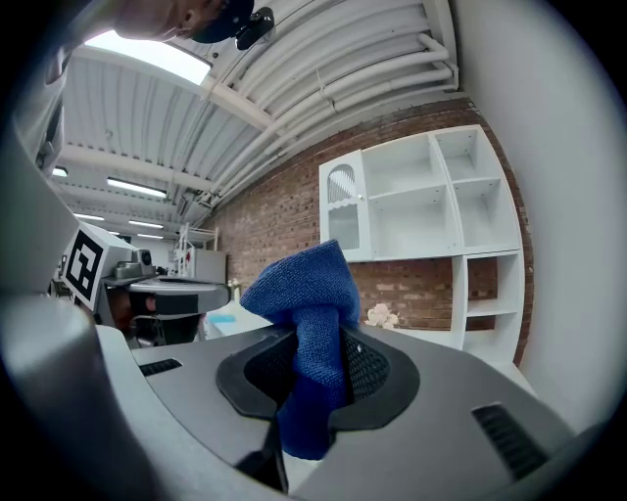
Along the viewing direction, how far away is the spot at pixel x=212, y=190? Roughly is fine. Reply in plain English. Approximately 2.1 m.
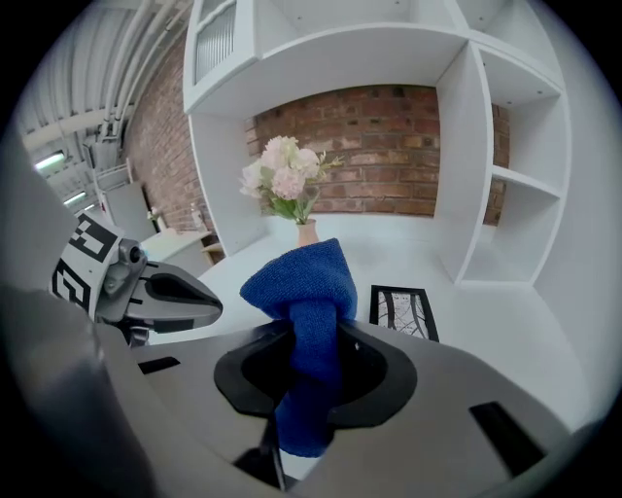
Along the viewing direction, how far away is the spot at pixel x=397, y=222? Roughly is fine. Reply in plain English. Approximately 0.5 m.
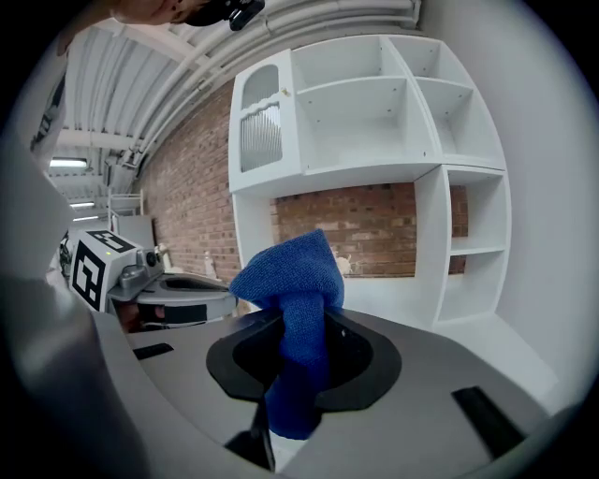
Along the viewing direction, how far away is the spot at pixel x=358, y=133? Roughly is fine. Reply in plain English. Approximately 0.5 m.
